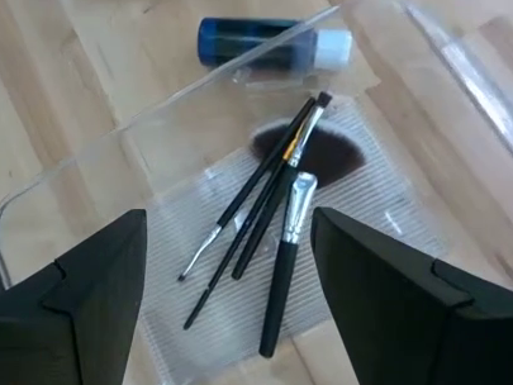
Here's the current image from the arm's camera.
- Please check if the fingers are aligned to the thin paintbrushes @ x=256, y=209 within 1.4 in. Answer in JSON.
- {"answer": false}
- Along the direction of approach, how far does the thin paintbrushes @ x=256, y=209 lie ahead of the tips (inches)? A rough figure will do. Answer in JSON.
- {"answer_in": 6}
- my fingertips and the blue tube @ x=233, y=37, less than 3.9 in apart? Answer in JSON.
- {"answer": false}
